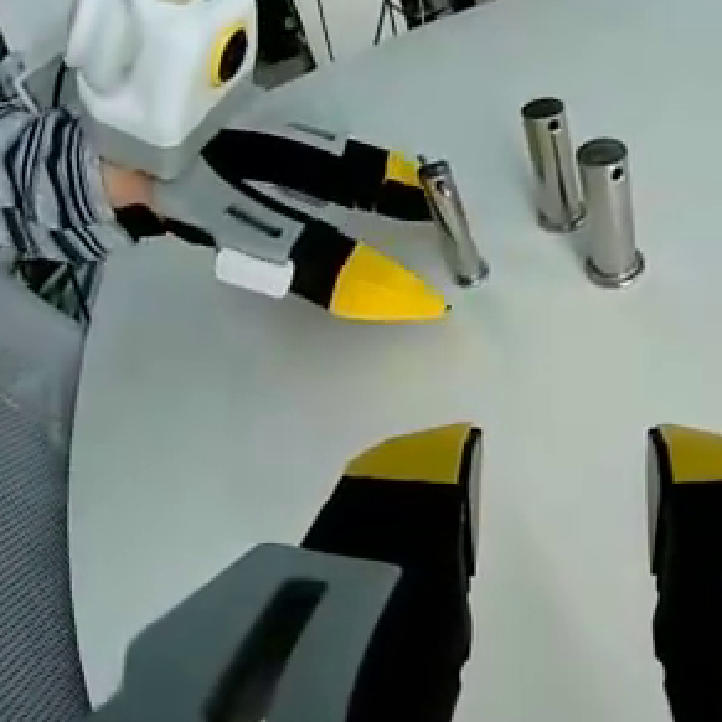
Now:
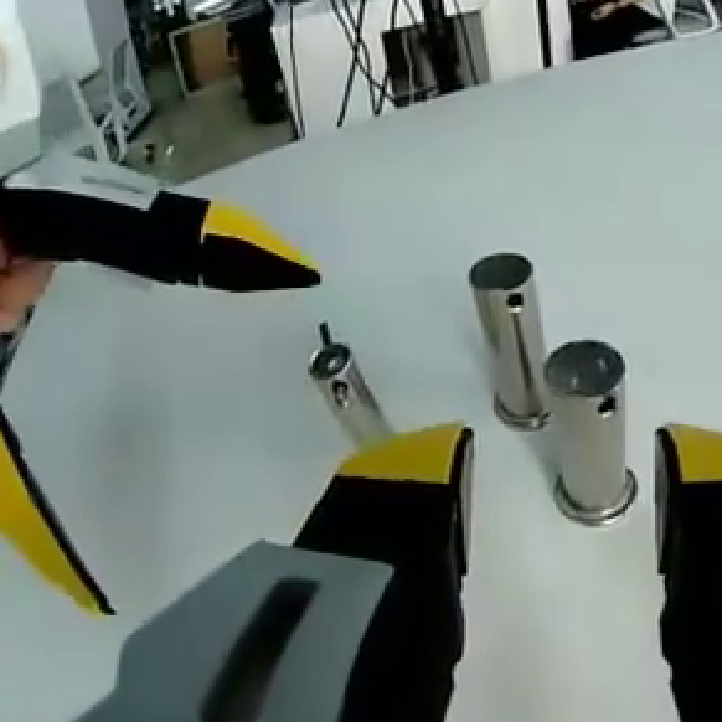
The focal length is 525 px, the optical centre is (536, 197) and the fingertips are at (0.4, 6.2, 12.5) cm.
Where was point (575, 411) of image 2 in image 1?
[597, 184]
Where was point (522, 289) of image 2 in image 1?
[557, 117]
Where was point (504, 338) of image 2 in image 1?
[547, 163]
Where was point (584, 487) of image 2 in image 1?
[606, 258]
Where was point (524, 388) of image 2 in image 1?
[561, 202]
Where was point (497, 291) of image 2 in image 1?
[541, 119]
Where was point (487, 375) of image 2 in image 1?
[532, 198]
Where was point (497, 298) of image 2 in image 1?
[541, 126]
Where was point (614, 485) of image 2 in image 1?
[626, 254]
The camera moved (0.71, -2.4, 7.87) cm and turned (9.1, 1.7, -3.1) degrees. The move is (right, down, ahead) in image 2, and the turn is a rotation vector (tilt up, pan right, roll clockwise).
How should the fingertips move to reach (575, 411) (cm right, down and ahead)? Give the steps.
In image 1: (597, 184)
Lens distortion: too large to triangulate
Depth by eye ≈ 11.5 cm
Right of the camera ≈ 0.9 cm
Down from the camera ≈ 5.0 cm
From the fingertips = (right, down, depth) - fingertips = (0.9, 5.0, 11.5) - (0.4, 6.2, 12.5) = (0.5, -1.2, -1.0) cm
Is that point where the fingertips would close? maybe
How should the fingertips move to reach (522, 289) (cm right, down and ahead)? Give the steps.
In image 1: (557, 117)
Lens distortion: small
Corrected for the turn = (557, 117) rotated by (-9.1, -1.7, 3.1) degrees = (543, 202)
Disparity in y = 202 - 289 = -87 px
Pixels from centre = 202 - 197 = 5 px
Depth = (focal length · move down - pixels from centre · move ahead) / disparity = (525 · (-2.4) - 5 · 7.87) / (-87) = (-1260 - 39.35) / (-87) = -1299.35 / (-87) = 14.9 cm
Right of the camera = (x - centre x) · depth / focal length = (522 - 536) · 14.9 / 525 = -0.4 cm
Down from the camera = (y - centre y) · depth / focal length = (289 - 197) · 14.9 / 525 = 2.6 cm
From the fingertips = (right, down, depth) - fingertips = (-0.4, 2.6, 14.9) - (0.4, 6.2, 12.5) = (-0.8, -3.6, 2.4) cm
Is that point where the fingertips would close? no
